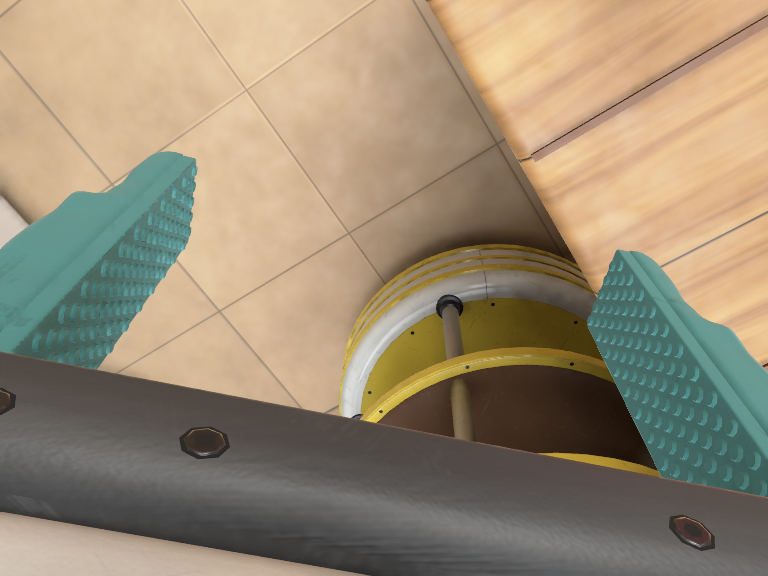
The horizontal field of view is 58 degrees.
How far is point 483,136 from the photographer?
1279 millimetres

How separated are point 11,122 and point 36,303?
1.385m

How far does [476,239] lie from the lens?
1.371m

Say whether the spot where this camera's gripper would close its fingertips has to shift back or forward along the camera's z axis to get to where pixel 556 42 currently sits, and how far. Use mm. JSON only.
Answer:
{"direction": "forward", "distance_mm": 281}

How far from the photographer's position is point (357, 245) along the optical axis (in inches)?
54.47

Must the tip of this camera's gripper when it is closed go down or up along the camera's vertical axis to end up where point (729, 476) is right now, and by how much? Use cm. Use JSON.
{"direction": "down", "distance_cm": 4.3}

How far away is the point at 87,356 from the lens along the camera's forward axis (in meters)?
0.121

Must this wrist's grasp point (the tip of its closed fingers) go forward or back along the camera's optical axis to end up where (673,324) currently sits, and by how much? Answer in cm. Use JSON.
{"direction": "back", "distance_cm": 3.8}

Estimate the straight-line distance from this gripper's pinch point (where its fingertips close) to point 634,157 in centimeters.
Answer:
36.9

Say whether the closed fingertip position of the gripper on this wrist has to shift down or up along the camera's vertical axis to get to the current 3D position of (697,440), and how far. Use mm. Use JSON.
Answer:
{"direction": "down", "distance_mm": 40}

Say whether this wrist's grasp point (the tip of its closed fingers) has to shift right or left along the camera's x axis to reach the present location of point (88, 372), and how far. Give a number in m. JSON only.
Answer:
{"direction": "left", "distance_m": 0.036}

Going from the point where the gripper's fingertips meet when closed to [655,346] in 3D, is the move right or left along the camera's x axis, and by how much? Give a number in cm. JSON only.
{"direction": "right", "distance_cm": 5.4}

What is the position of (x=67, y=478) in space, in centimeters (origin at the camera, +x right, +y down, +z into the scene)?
(-2.7, 1.6, 6.0)

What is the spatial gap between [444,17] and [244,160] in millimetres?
902

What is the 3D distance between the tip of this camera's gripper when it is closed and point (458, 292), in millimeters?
1026

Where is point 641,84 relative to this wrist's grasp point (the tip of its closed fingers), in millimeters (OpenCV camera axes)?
(172, -128, 292)

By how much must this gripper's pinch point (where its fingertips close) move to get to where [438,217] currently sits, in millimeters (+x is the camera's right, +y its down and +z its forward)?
(101, -126, 1167)

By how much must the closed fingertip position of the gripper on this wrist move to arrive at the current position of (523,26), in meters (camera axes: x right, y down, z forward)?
(0.088, -0.162, 0.277)

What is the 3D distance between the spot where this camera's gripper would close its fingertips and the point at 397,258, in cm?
121.0

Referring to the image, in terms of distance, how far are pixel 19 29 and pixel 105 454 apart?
1.387 metres
